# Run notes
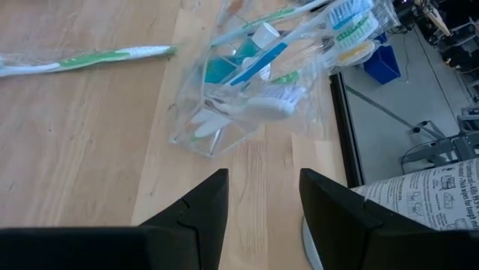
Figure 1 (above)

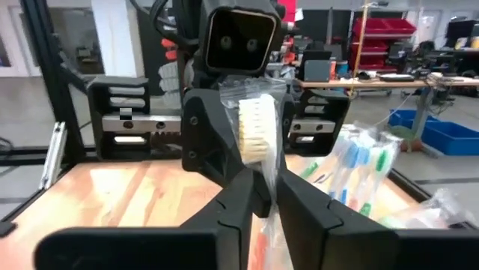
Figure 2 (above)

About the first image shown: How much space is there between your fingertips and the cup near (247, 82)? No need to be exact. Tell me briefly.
12 cm.

